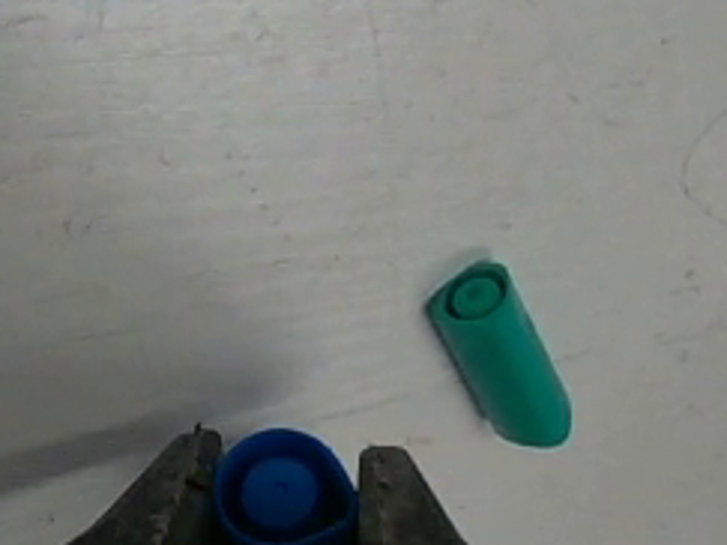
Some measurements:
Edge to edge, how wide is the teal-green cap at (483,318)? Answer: The width of the teal-green cap at (483,318) is 0.5 inches.
